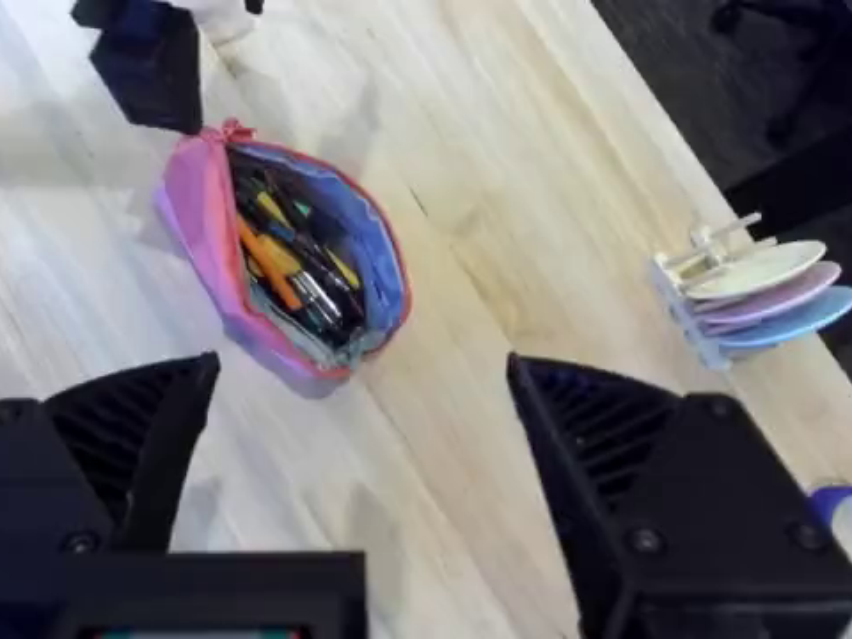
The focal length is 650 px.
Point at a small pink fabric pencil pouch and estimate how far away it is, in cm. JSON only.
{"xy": [197, 206], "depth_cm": 47.5}
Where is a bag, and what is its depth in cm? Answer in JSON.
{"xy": [276, 290], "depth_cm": 49.9}
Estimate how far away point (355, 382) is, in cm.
53.4
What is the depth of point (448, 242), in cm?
58.9
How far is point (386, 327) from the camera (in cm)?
49.6
